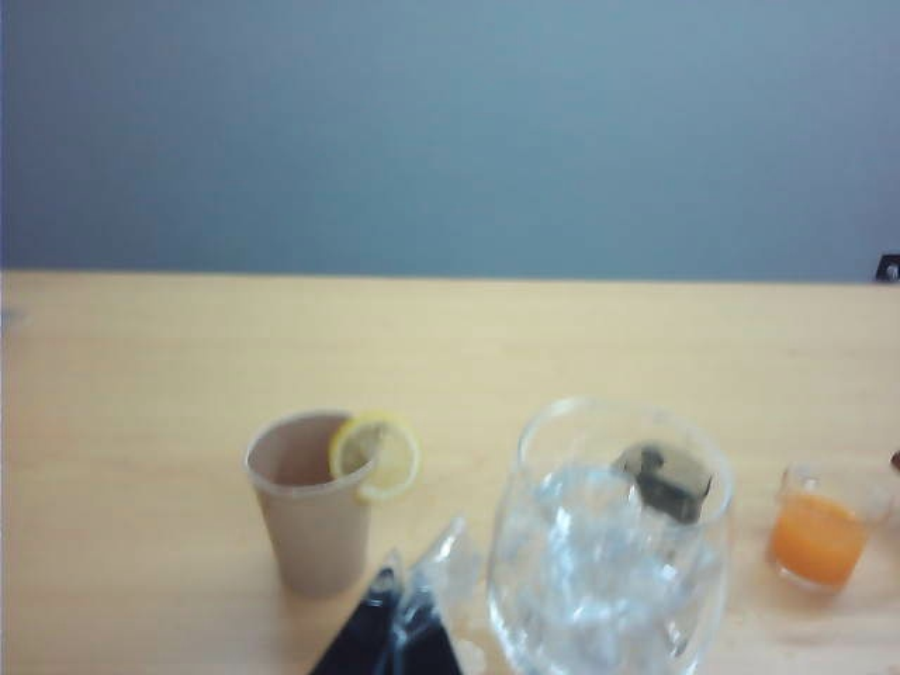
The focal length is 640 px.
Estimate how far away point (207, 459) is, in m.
0.491
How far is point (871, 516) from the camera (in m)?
0.465
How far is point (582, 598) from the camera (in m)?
0.197
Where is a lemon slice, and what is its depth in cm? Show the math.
Location: (383, 436)
Edge pixels: (329, 456), (419, 456)
Span in the image = 419 - 329 = 90 px
Actual span: about 5.0 cm
Distance = focal length * actual span / span in the image = 640 * 5.0 / 90 = 35.6 cm
